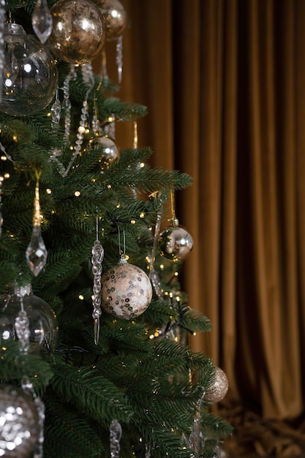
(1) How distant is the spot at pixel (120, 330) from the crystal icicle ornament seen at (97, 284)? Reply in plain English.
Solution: They're about 10.4 centimeters apart.
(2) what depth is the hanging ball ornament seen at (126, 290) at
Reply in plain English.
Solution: 113.8 centimeters from the camera.
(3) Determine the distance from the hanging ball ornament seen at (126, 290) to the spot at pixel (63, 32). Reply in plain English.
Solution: Straight line: 38.3 centimeters.
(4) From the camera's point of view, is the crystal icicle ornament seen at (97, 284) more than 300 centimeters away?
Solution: Nope
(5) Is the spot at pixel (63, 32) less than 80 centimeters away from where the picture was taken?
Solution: Nope
